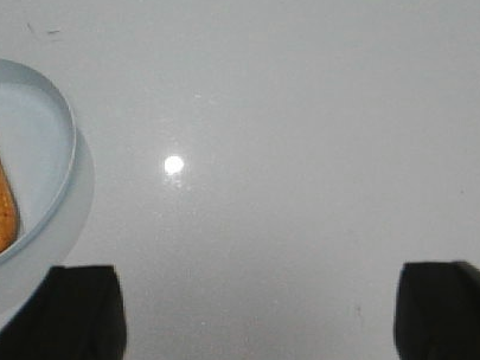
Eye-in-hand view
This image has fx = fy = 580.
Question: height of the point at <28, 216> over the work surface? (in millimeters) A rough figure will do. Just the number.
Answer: 0

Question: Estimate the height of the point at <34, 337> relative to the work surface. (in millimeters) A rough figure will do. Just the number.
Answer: 262

